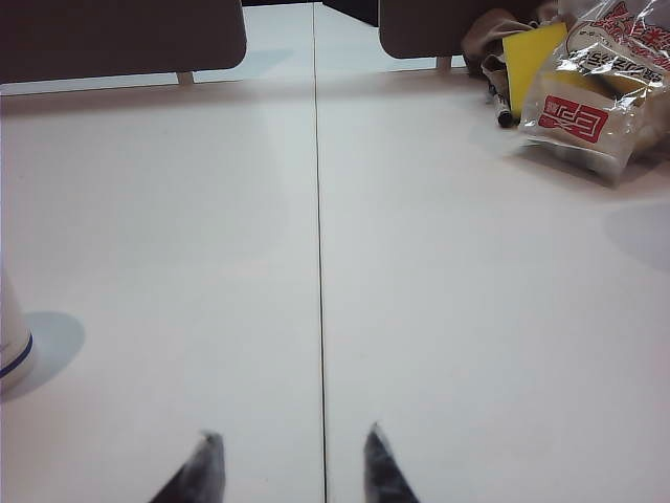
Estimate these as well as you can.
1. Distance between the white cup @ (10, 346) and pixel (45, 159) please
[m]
0.337 metres
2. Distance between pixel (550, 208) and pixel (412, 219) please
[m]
0.117 metres
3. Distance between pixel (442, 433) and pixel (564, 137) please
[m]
0.327 metres
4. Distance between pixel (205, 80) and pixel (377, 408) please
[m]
0.674 metres
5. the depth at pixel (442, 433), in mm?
235 millimetres
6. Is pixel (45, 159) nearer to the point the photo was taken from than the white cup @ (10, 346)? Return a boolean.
false
